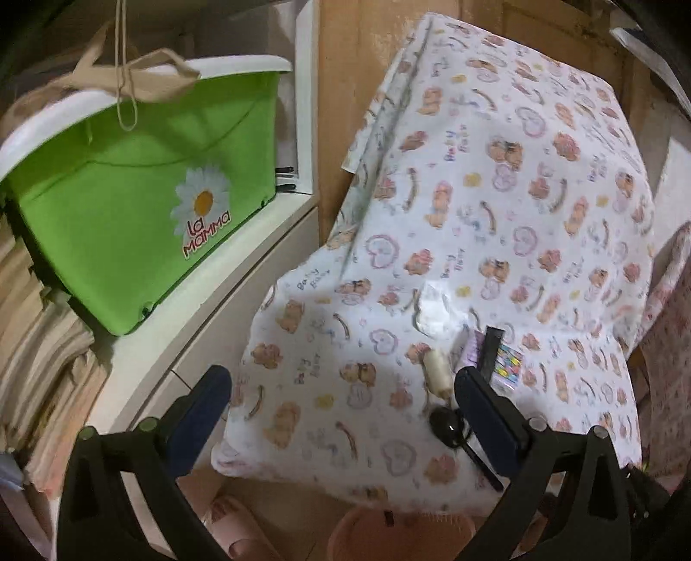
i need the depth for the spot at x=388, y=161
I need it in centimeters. 24.0 cm
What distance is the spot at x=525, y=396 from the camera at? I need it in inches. 9.3 in
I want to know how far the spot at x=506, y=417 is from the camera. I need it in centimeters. 6.6 cm
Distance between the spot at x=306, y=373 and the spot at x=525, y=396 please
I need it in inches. 10.0 in
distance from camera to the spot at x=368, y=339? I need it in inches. 11.7 in
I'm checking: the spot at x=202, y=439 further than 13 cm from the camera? No
